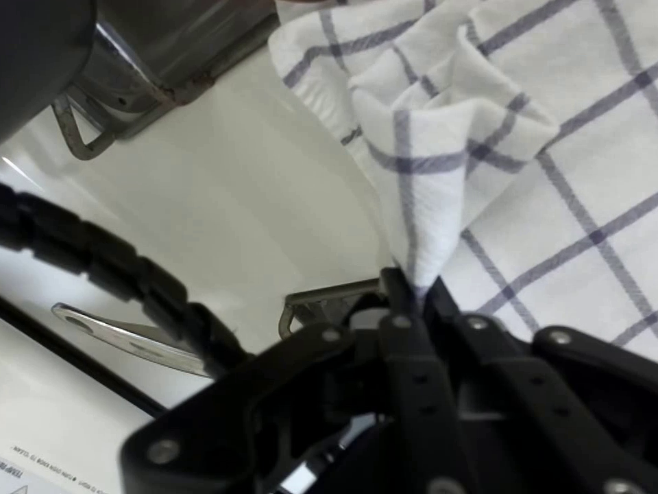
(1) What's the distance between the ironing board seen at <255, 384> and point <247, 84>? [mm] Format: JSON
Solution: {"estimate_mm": null}
